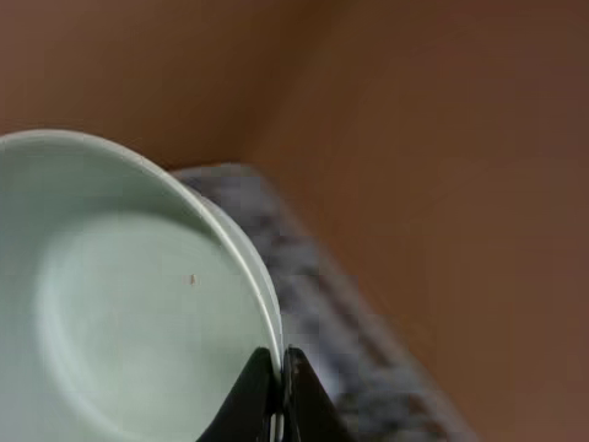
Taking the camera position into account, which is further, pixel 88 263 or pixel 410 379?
pixel 410 379

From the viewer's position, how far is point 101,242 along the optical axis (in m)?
0.149

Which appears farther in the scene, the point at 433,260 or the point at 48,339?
the point at 433,260

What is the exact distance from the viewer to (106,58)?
38.0 centimetres

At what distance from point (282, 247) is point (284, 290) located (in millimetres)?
63

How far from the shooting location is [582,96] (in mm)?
369

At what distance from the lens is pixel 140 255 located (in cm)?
14.7

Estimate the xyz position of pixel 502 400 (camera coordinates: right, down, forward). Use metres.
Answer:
(0.246, 0.213, 0.480)

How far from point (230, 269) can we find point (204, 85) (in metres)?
0.387

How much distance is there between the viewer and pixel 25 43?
12.97 inches

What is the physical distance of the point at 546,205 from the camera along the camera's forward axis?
0.407 m

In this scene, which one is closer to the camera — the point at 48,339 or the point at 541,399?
the point at 48,339

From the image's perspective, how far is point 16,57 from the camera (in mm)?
333

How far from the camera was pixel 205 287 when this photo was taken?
0.459 feet

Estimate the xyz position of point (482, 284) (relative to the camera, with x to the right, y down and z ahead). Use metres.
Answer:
(0.213, 0.072, 0.459)

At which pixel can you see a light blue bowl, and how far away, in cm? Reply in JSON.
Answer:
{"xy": [71, 306], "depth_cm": 15.5}

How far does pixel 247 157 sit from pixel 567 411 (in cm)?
50.2

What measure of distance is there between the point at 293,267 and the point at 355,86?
23.4 cm
